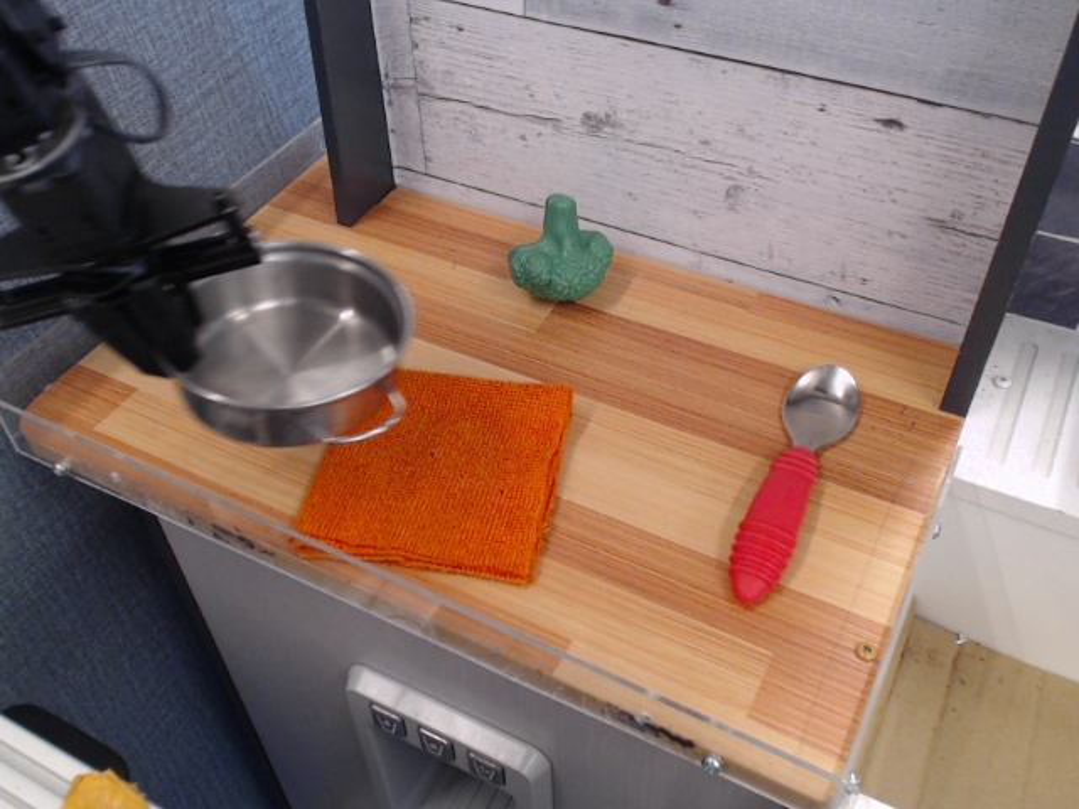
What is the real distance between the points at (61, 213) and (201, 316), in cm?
8.3
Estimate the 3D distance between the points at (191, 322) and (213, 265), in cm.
2.5
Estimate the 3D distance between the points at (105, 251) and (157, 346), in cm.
6.0
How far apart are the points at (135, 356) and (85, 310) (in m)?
0.030
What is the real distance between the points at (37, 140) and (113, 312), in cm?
7.5
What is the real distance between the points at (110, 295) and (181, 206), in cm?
4.5
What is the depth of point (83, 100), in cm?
33.9
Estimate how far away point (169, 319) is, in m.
0.374
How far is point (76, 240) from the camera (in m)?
0.341
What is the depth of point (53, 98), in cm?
32.0
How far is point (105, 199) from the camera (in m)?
0.337
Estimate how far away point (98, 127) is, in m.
0.346
